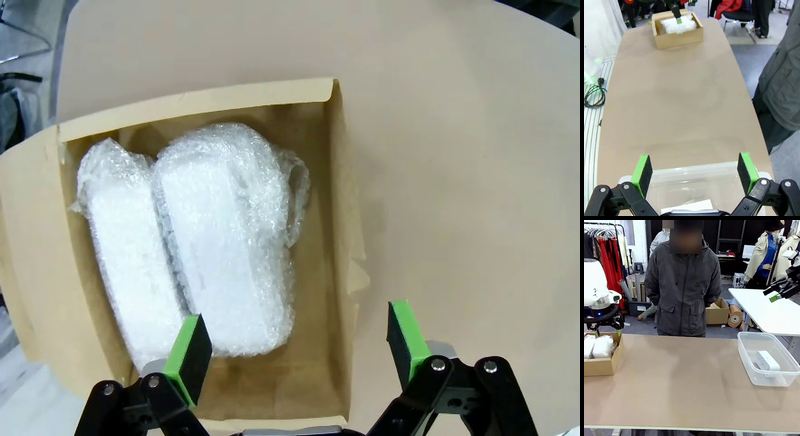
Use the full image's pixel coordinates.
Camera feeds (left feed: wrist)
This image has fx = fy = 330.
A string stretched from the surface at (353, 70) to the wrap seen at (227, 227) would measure 16 cm.
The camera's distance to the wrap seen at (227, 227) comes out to 19 cm.
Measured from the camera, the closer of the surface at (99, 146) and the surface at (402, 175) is the surface at (99, 146).
